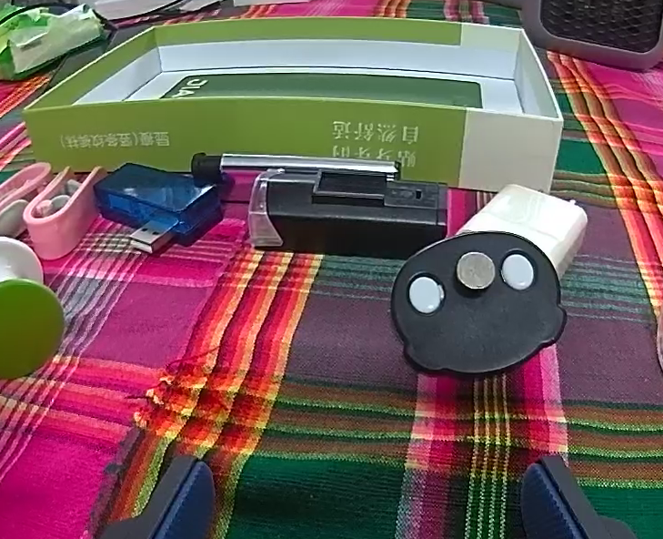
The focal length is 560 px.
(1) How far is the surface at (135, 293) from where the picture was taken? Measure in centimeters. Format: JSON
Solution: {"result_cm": 17.9}
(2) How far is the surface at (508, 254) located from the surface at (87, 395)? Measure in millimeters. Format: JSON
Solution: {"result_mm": 124}
